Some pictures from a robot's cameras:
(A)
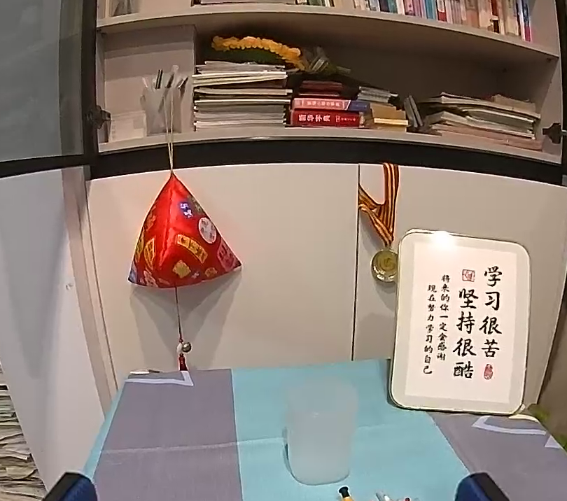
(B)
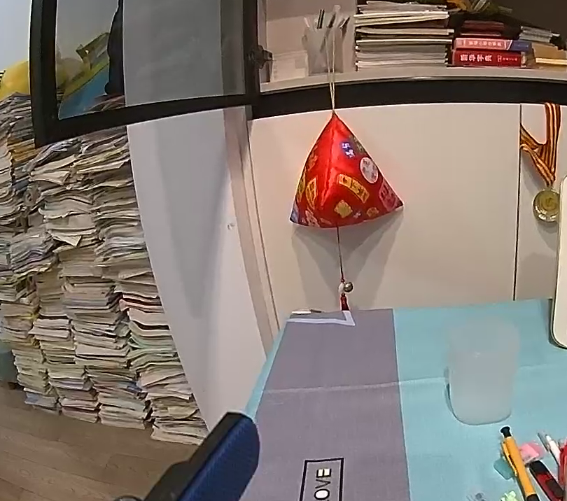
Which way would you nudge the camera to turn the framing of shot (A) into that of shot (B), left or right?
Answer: Left.
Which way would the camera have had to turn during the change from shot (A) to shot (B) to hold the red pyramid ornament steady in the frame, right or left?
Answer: Right.
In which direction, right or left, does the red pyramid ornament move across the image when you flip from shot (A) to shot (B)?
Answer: Right.
